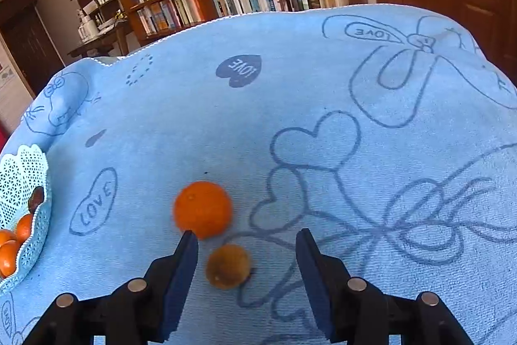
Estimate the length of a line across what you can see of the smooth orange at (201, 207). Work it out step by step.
True size ≈ 3.9 cm
Edge pixels: (177, 196), (230, 222)
Apparent size = √((230 − 177)² + (222 − 196)²) = 59 px
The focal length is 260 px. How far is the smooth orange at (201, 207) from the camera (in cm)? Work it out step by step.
Depth = focal length × true size ÷ apparent size = 260 × 3.9 ÷ 59 = 17.2 cm
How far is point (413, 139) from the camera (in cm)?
17.3
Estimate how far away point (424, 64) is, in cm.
21.0
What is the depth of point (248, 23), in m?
0.373
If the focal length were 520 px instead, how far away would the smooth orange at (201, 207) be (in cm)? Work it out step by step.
Depth = focal length × true size ÷ apparent size = 520 × 3.9 ÷ 59 = 34.4 cm
